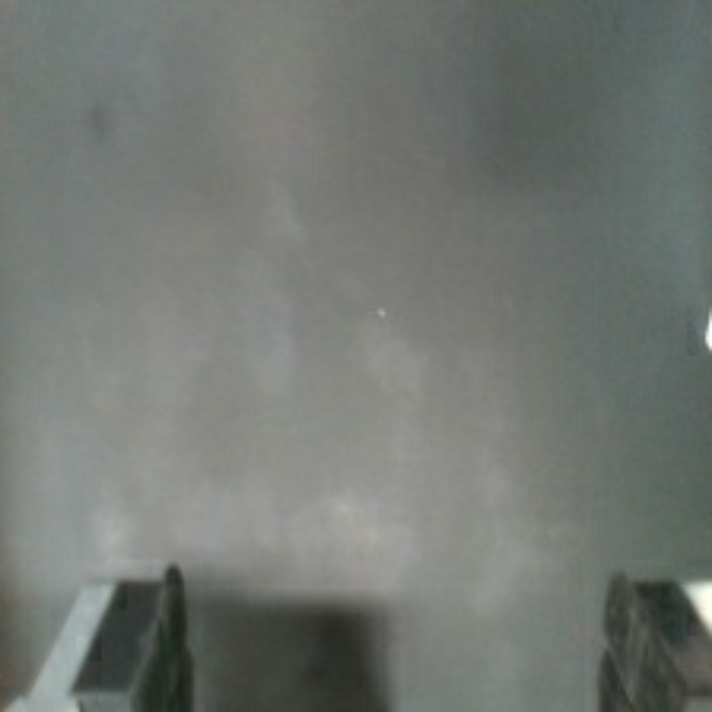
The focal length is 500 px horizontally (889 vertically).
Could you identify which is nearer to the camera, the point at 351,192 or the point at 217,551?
the point at 351,192

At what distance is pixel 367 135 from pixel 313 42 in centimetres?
1.6

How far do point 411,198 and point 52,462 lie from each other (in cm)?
9.7

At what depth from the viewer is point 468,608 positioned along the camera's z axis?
0.465ft

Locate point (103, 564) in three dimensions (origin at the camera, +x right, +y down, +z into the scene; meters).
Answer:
(-0.069, 0.032, 0.135)

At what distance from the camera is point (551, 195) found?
0.381ft

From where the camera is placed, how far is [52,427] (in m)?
0.13

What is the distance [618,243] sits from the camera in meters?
0.12

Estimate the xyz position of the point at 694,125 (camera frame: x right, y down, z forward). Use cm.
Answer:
(7.5, -2.9, 11.3)

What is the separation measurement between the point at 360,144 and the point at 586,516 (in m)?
0.08

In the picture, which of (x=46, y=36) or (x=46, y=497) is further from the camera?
(x=46, y=497)

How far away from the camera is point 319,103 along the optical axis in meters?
0.11

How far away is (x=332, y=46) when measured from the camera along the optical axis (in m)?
0.11

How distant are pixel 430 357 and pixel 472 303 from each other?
1.2 centimetres

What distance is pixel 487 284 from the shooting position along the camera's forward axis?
120 millimetres

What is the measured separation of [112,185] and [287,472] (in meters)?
0.06

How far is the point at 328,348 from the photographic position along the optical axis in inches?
4.83

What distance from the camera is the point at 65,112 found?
109 millimetres

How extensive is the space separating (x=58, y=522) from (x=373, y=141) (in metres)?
0.10

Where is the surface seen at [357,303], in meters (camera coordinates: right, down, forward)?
(-0.001, -0.006, 0.120)
